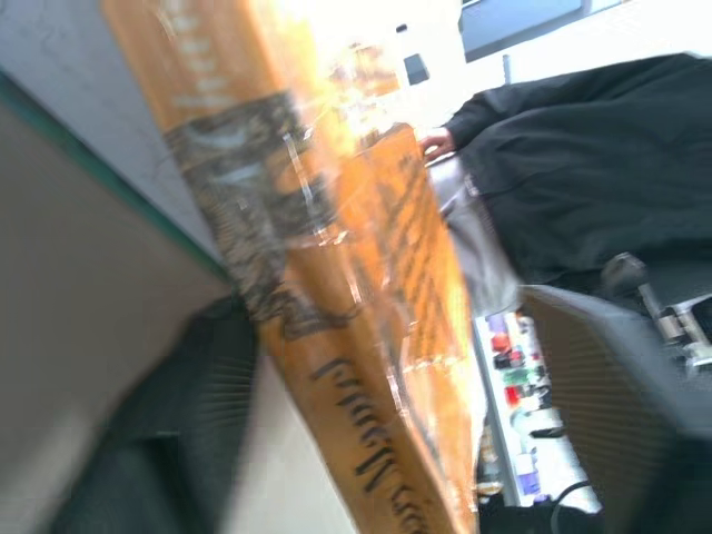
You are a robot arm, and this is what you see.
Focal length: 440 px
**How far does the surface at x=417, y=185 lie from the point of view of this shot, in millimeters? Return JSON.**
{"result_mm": 149}

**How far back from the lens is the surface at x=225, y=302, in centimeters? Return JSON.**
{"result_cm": 8.3}

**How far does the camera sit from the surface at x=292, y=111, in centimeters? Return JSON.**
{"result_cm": 6.7}

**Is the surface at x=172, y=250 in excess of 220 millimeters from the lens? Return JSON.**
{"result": false}

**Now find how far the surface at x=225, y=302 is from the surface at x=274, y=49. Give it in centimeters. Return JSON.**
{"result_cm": 4.5}

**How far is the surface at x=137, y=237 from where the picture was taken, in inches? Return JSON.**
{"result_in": 4.2}

